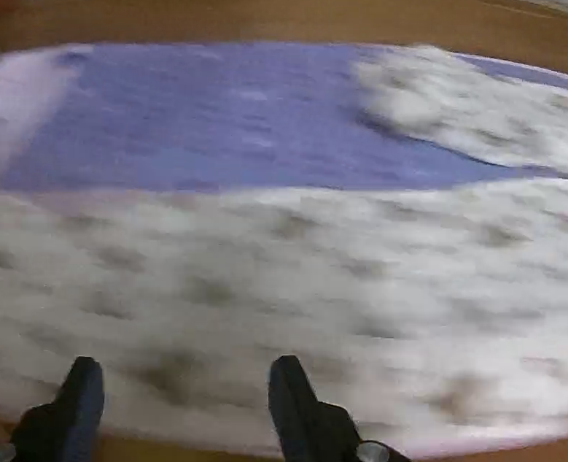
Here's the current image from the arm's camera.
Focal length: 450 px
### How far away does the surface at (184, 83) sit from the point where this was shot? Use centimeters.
41.2cm

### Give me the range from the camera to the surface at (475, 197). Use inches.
10.9in

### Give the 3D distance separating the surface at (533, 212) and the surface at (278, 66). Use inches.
11.2in

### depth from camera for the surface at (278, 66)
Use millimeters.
438mm

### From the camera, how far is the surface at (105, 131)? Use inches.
13.7in

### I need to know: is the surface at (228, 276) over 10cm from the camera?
yes

